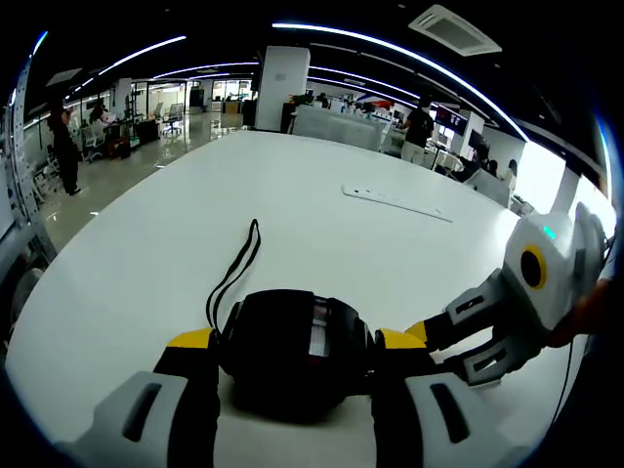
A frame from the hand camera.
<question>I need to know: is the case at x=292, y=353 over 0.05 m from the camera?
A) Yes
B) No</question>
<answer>A</answer>
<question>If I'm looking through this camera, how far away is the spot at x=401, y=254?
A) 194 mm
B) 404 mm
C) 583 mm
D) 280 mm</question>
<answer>D</answer>
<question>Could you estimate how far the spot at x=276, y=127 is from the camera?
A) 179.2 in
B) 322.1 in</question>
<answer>A</answer>
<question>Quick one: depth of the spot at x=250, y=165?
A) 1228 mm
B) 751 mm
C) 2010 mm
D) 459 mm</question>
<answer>D</answer>
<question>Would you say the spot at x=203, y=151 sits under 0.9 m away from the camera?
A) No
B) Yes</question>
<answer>B</answer>
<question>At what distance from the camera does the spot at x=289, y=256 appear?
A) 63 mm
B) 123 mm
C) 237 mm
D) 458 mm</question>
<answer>C</answer>
